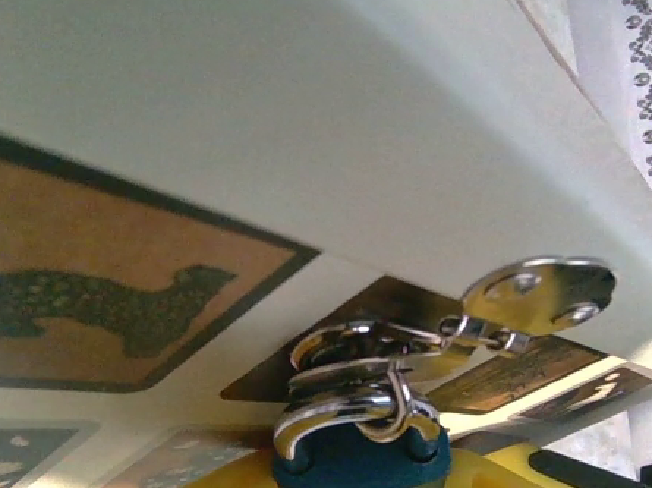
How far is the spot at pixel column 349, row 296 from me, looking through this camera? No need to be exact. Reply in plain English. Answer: The distance from the camera to the spot at pixel column 349, row 296 is 6 cm.
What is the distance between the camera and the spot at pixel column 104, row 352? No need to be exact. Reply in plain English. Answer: The spot at pixel column 104, row 352 has a depth from the camera of 6 cm.
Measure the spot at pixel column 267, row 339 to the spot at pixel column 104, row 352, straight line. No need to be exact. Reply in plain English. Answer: The estimated distance from the spot at pixel column 104, row 352 to the spot at pixel column 267, row 339 is 2 cm.
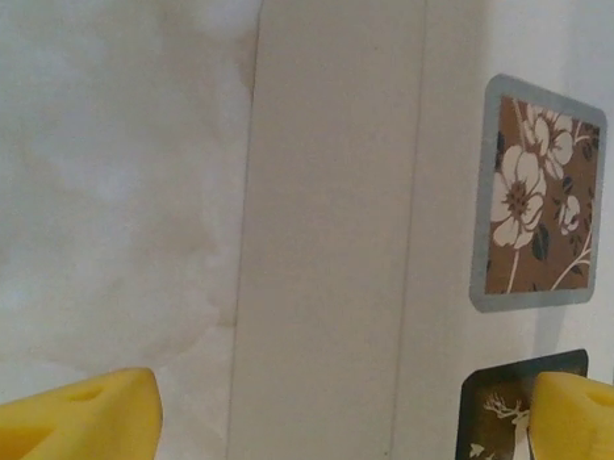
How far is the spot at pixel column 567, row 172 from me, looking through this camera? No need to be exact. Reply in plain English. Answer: The distance from the camera to the spot at pixel column 567, row 172 is 9 cm.
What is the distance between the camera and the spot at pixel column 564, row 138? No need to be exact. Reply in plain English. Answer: The spot at pixel column 564, row 138 has a depth from the camera of 9 cm.
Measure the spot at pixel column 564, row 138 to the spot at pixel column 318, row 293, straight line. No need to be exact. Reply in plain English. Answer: The estimated distance from the spot at pixel column 318, row 293 to the spot at pixel column 564, row 138 is 6 cm.
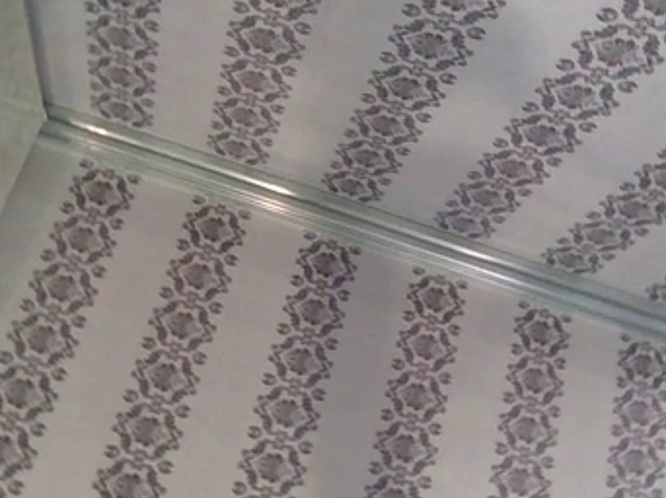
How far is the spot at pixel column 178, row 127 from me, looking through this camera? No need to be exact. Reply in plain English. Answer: The distance from the camera to the spot at pixel column 178, row 127 is 84 cm.
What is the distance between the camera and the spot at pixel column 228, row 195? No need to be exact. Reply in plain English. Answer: The spot at pixel column 228, row 195 has a depth from the camera of 88 cm.
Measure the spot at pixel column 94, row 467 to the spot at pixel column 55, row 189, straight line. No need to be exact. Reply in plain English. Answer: The estimated distance from the spot at pixel column 55, row 189 to the spot at pixel column 94, row 467 is 31 cm.
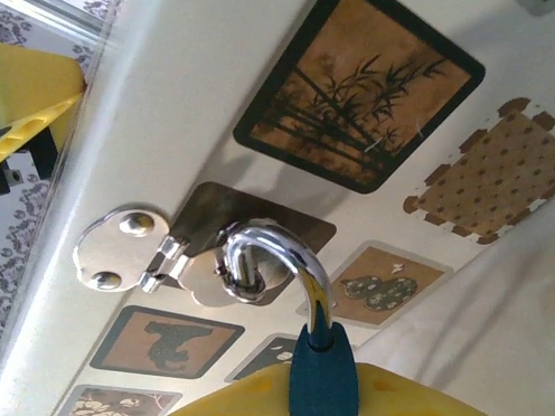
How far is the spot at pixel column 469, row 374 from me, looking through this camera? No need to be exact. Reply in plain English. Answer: The distance from the camera to the spot at pixel column 469, row 374 is 9 cm.
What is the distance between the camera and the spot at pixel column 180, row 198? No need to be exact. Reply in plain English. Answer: The spot at pixel column 180, row 198 has a depth from the camera of 7 cm.
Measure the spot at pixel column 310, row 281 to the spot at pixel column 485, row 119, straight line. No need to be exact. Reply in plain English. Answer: The estimated distance from the spot at pixel column 485, row 119 to the spot at pixel column 310, row 281 is 4 cm.
